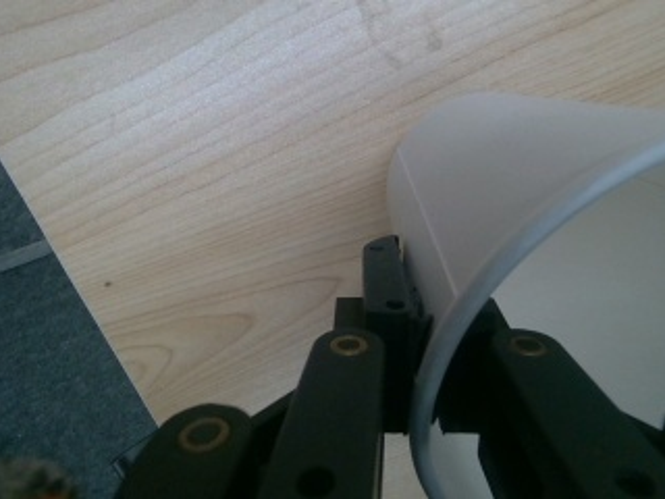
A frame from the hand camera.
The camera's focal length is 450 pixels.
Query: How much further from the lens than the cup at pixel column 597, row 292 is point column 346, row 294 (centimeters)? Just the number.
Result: 3.3
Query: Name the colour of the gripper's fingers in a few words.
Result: Black
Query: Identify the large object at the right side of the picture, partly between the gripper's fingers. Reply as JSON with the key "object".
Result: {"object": "cup"}
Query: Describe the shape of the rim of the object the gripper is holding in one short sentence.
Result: The rim is smoothly curved and looks round.
